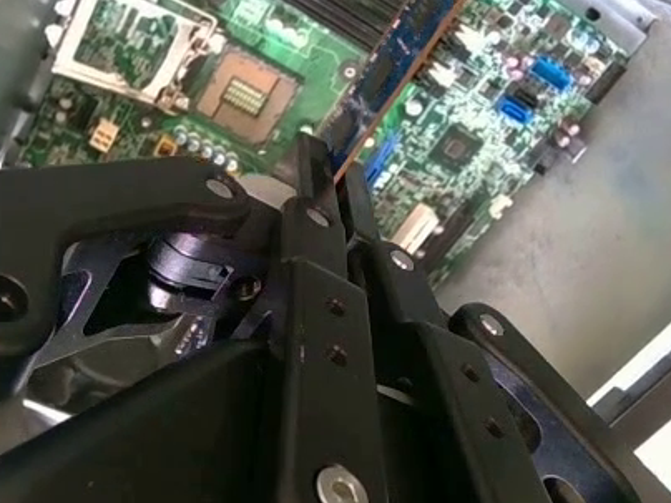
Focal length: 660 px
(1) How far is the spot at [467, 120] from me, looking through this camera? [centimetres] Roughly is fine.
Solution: About 34 cm from the camera.
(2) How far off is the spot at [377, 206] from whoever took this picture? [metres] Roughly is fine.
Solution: Its depth is about 0.37 m.
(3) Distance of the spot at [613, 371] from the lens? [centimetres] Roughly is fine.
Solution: Estimated at 27 cm.
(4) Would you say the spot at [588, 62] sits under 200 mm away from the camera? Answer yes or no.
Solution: No
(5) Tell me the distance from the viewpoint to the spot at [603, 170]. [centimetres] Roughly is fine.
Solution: Close to 33 cm.
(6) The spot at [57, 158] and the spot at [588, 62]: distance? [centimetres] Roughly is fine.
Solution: Estimated: 28 cm.
